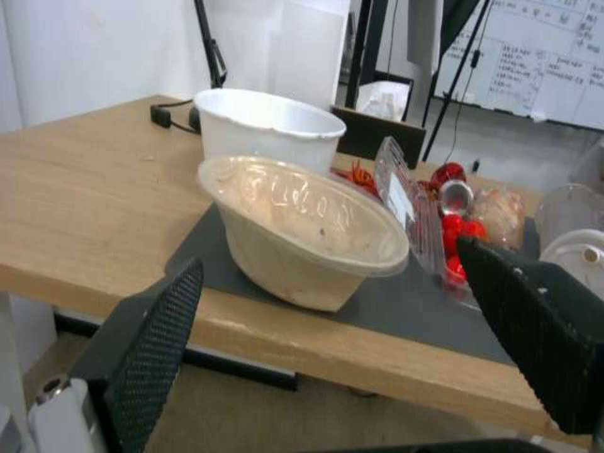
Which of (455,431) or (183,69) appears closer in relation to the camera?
(183,69)

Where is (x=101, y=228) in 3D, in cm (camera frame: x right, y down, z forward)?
(-20.2, -0.3, 30.5)

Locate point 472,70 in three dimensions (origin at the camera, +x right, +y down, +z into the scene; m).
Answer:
(1.258, -0.903, 2.245)

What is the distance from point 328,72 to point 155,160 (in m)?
0.436

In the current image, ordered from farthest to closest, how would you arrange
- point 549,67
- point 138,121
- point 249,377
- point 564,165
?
1. point 564,165
2. point 549,67
3. point 249,377
4. point 138,121

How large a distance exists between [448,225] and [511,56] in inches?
95.77

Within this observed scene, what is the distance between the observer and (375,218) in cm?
29.2

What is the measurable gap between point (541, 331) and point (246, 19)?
797 millimetres

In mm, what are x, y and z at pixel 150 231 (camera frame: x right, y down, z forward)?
(-158, -1, 316)

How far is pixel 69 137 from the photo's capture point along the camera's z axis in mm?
471

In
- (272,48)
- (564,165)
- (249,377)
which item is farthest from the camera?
(564,165)

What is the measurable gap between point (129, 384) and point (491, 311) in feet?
0.348

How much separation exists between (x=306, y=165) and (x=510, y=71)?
8.442 ft

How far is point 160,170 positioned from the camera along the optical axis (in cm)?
44.3

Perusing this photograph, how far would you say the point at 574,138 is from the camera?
258.9 cm

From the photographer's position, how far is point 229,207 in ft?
0.747

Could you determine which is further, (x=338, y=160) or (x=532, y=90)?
(x=532, y=90)

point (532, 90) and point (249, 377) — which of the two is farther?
point (532, 90)

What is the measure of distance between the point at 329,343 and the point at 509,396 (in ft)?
0.460

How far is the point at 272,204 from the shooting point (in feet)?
1.083

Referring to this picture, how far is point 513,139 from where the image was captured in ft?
8.686

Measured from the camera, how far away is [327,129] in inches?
19.18

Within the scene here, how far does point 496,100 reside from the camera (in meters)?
2.324
